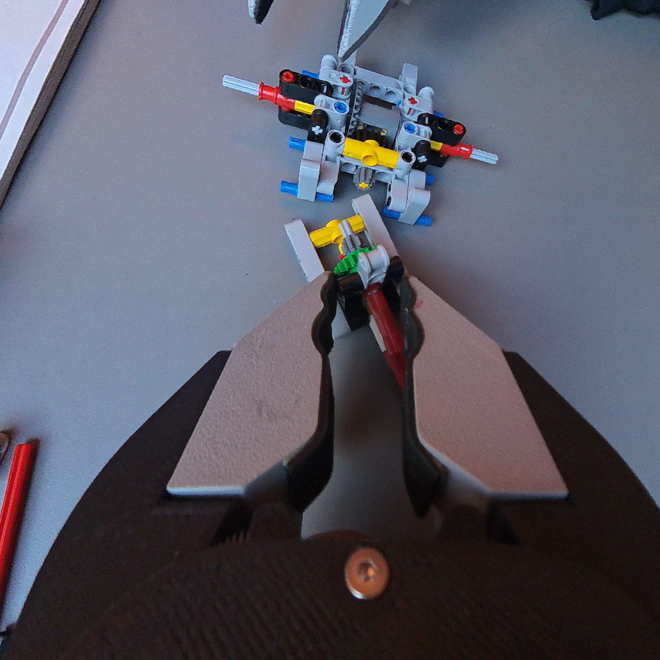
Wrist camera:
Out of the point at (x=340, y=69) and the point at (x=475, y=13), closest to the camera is the point at (x=340, y=69).
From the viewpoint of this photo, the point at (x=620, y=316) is 177 millimetres away.
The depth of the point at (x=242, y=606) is 50 millimetres.
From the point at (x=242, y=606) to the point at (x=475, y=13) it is 316 millimetres.
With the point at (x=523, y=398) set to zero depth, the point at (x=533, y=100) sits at 132 millimetres.
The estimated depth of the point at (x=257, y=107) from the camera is 184 millimetres.
